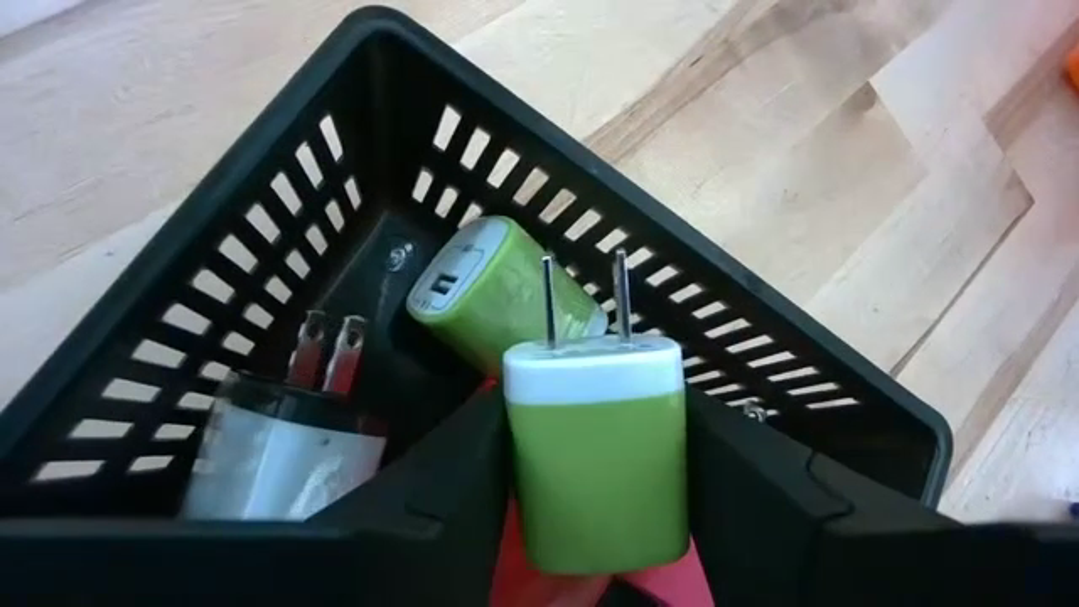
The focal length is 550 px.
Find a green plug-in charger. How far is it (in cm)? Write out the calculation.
Pixel: (594, 388)
Edges: (511, 424), (684, 404)
Apparent size = sqrt((684 - 511)**2 + (424 - 404)**2) = 174 px
Actual size ~ 2.7 cm
Distance = focal length * actual size / apparent size = 550 * 2.7 / 174 = 8.5 cm
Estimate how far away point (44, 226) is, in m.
0.119
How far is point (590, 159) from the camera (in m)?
0.101
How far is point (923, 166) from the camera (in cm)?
21.4
